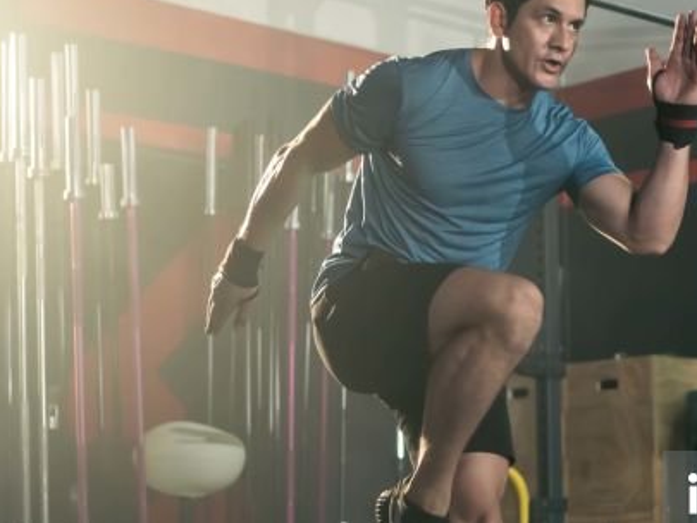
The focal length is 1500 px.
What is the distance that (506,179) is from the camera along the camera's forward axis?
2.57 metres

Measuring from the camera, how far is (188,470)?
5353 millimetres

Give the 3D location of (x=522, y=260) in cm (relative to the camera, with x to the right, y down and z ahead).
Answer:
(67, 0, 576)

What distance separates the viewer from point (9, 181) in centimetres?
557

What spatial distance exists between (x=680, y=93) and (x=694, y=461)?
384cm

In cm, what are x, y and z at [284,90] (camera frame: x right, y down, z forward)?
(-27, -75, 668)

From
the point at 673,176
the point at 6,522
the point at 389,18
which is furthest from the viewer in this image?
the point at 389,18

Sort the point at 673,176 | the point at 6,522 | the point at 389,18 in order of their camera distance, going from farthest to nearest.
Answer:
the point at 389,18 > the point at 6,522 > the point at 673,176

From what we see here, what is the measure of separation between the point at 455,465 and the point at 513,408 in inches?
163

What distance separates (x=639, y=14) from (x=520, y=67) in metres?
3.25

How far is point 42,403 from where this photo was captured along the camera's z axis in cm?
538

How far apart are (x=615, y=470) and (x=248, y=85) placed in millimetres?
2271

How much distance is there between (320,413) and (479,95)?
363cm

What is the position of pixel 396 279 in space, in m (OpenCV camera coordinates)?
(0.08, 0.03, 2.50)

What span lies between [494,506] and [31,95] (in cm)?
351

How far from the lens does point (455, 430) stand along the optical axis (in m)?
2.40

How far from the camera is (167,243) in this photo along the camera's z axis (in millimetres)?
6147

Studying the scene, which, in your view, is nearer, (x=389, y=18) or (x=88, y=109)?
(x=88, y=109)

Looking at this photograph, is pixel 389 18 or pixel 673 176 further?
pixel 389 18

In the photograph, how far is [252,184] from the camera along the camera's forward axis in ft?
20.4

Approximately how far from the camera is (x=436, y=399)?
2418mm

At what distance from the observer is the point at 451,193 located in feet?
8.29
